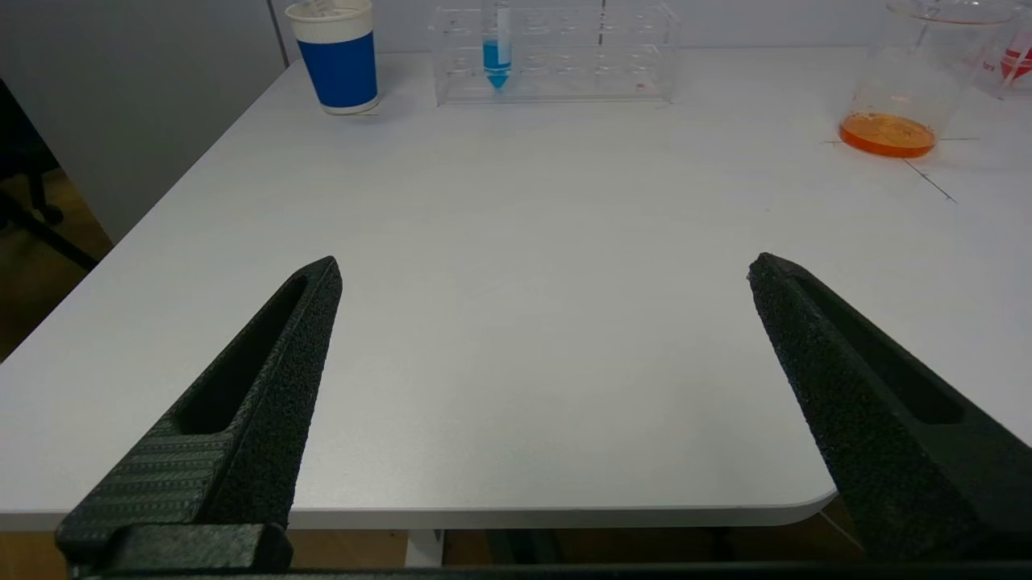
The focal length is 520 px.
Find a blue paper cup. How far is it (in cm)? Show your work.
Pixel: (331, 51)
Edge pixels: (303, 59), (373, 53)
Span in the image = √((373 - 303)² + (59 - 53)²) = 70 px
True span ≈ 6.6 cm
Depth = focal length × true span / span in the image = 520 × 6.6 / 70 = 49.0 cm
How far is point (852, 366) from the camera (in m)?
0.085
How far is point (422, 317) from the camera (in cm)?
30.4
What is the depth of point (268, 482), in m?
0.083
